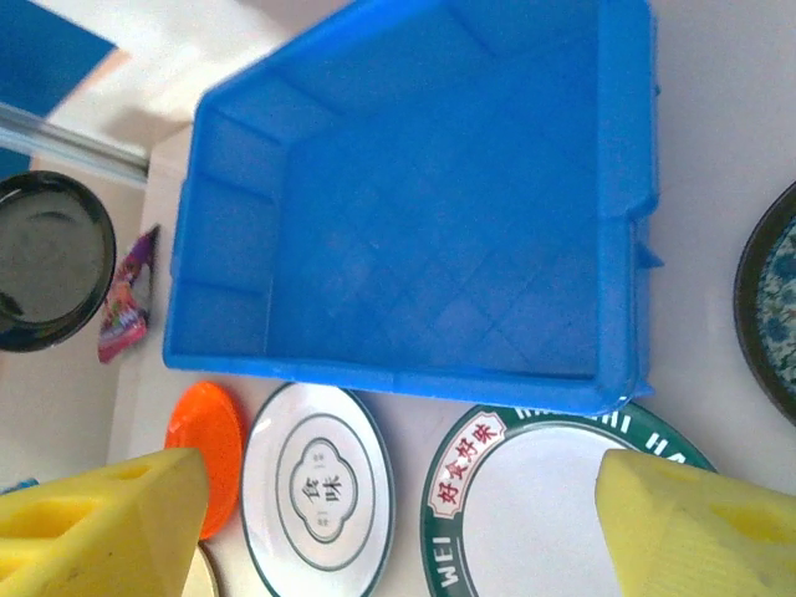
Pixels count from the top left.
How much left-right adjustment before the fingers are lined up with the plastic bin at (418, 192)? (Unit: centimeters)
right by 1.3 centimetres
What move in the plane at right angles to the fingers makes the tool tip face the white plate at (316, 491) head-on?
A: right by 6.7 centimetres; up by 24.3 centimetres
B: left by 6.7 centimetres; down by 24.3 centimetres
C: right by 6.7 centimetres; down by 24.3 centimetres
D: left by 6.7 centimetres; up by 24.3 centimetres
B
find the forward offset of the plastic bin at (418, 192) from the fingertips along the gripper's axis
A: 51.9 centimetres
B: 17.2 centimetres
C: 89.9 centimetres
D: 29.9 centimetres
D
depth of the white plate at (316, 491)
A: 39.2 centimetres
B: 20.7 centimetres
A
